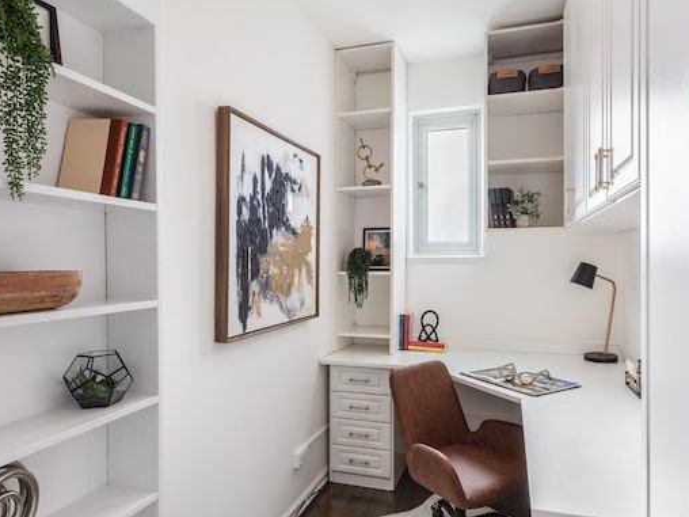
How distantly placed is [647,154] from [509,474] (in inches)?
61.0

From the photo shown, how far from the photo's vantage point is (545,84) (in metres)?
2.77

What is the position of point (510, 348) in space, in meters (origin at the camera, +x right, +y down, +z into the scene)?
(1.11, 0.60, 3.09)

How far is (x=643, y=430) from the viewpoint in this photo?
1.05m

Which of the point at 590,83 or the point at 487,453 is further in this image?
the point at 487,453

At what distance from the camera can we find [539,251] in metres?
3.04

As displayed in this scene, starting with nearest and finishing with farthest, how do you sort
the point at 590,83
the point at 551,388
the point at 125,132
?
1. the point at 125,132
2. the point at 590,83
3. the point at 551,388

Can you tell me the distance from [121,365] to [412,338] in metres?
2.28

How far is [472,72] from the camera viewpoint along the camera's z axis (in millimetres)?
3210

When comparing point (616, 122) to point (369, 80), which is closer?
point (616, 122)

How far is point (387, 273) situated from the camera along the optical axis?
304 cm

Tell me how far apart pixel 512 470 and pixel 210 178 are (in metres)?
1.80

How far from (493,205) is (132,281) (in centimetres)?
230

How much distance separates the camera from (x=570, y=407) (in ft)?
6.26

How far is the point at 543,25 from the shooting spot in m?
2.71

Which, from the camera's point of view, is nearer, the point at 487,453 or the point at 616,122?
the point at 616,122

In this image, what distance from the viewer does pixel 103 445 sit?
133 centimetres

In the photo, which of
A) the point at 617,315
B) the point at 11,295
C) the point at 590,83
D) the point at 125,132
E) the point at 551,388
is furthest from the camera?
the point at 617,315

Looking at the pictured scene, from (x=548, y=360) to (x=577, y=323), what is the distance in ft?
1.12

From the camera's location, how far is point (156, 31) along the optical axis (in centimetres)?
130

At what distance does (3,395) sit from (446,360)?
228 centimetres

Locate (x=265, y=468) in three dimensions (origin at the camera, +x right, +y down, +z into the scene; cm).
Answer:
(-38, 101, 223)

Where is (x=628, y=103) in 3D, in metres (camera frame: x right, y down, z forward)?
(0.72, -0.39, 1.18)
